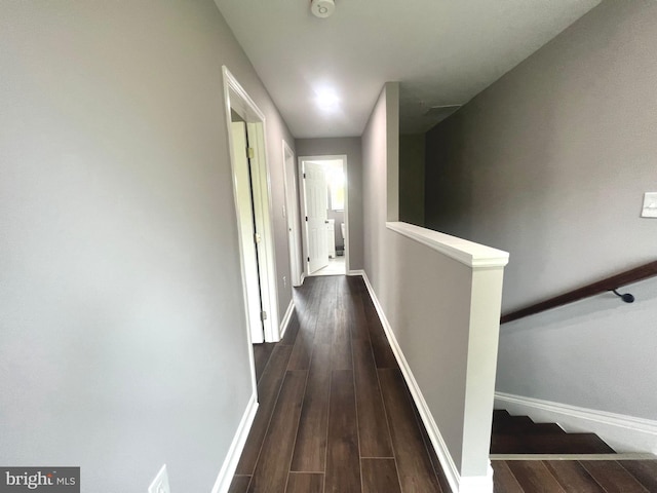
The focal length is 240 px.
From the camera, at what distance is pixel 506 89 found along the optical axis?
218cm

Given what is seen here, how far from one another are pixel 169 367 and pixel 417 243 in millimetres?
1358

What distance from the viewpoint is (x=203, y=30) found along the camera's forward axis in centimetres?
116

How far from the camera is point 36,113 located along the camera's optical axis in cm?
47

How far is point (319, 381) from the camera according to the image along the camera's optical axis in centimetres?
182

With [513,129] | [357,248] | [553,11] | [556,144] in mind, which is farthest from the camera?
[357,248]

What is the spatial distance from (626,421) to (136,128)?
288 centimetres

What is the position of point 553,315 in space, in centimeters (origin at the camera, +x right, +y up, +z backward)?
(165, -51, -179)

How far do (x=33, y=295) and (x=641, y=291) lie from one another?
2513 mm

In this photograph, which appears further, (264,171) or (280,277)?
(280,277)

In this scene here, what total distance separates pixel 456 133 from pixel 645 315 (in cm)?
254

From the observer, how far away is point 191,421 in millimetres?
932

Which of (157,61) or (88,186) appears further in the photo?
(157,61)

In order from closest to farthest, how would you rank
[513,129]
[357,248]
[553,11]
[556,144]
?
[553,11] → [556,144] → [513,129] → [357,248]

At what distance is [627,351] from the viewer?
146cm

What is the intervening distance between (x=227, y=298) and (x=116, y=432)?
72 centimetres

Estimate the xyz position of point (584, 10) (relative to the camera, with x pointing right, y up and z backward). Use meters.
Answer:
(1.53, 1.41, -1.46)

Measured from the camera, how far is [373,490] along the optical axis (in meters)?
1.11

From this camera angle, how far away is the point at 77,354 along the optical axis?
0.53m

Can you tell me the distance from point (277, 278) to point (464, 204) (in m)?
2.36

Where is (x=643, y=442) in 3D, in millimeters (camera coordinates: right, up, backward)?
(1854, -1152, -1438)

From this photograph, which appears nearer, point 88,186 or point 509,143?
point 88,186

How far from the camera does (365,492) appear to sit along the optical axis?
1.10 meters
